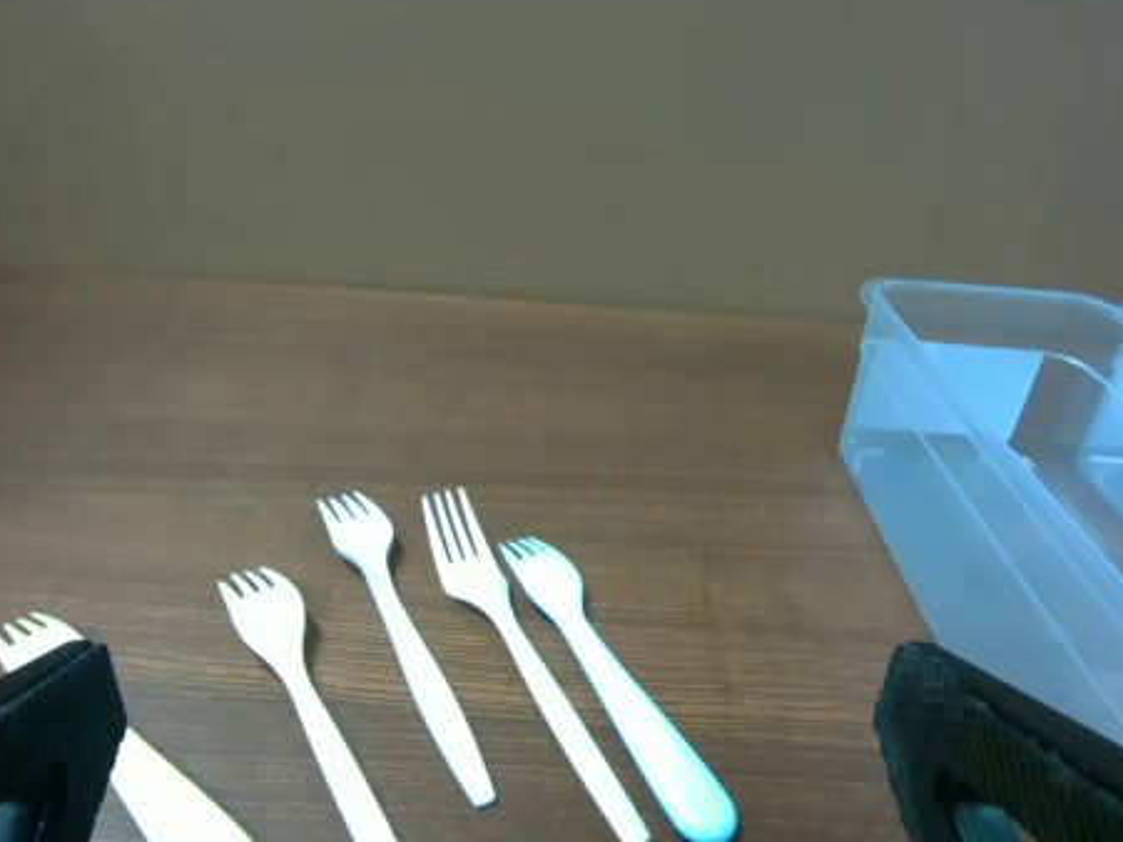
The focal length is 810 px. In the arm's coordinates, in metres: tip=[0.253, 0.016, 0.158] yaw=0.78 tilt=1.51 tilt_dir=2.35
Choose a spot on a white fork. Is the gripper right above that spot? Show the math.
White fork: at (469, 571)
Where the gripper would land: below the picture
Offset right in the picture ≈ -0.007 m
Offset up in the picture ≈ 0.202 m
Picture right, in the arm's axes = (cos(yaw), sin(yaw)) = (cos(0.78), sin(0.78)) = (0.711, 0.703)
Picture up, in the arm's axes = (-sin(yaw), cos(yaw)) = (-0.703, 0.711)
Move = offset right × picture right + offset up × picture up = -0.007 × (0.711, 0.703) + 0.202 × (-0.703, 0.711) = (-0.147, 0.139) m
Goal = tip + move = (0.253, 0.016) + (-0.147, 0.139) = (0.106, 0.155) m
Length of the move = √((-0.147)² + 0.139²) = 0.202 m
Lined up (within 0.02 m)? 0.202 ≥ 0.02, so no
